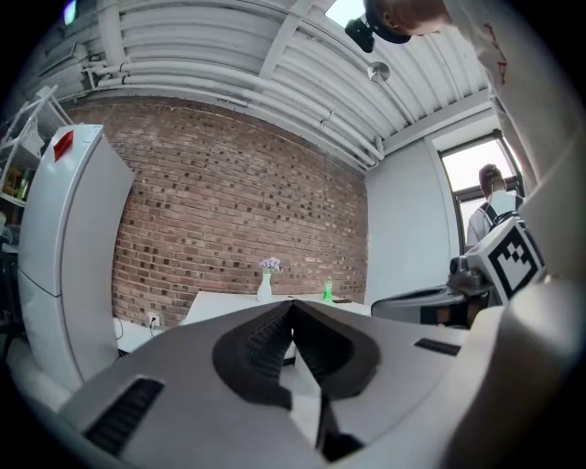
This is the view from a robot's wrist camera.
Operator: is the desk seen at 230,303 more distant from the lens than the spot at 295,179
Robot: nope
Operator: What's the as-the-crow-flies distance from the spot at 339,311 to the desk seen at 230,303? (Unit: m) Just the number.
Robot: 0.897
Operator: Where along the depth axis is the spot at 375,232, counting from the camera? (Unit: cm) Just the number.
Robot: 179.9
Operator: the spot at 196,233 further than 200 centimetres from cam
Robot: nope
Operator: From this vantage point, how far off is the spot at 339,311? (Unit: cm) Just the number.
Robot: 8.6
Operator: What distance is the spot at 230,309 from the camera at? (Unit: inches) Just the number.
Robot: 27.0
